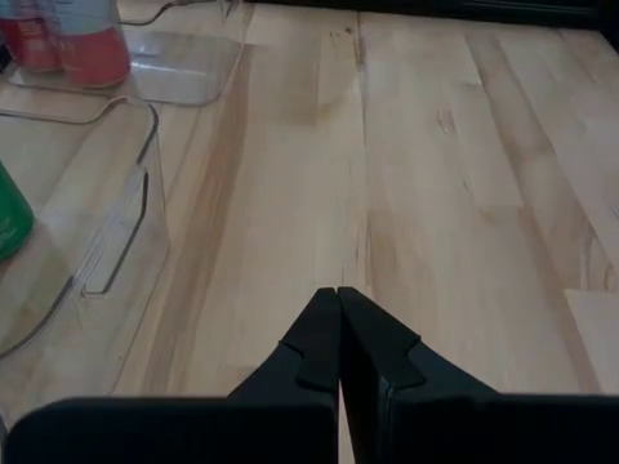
How far back from the lens is point (4, 232)? [cm] Leave out the unit. -> 28
Less than 10 cm from the camera: is that where point (129, 161) is? Yes or no? -> no
Could you work out the distance between point (129, 161) and point (584, 102)? [cm] Leave out the unit. -> 48
How far from the camera would you say point (584, 102) is? [cm] Leave out the unit. -> 47
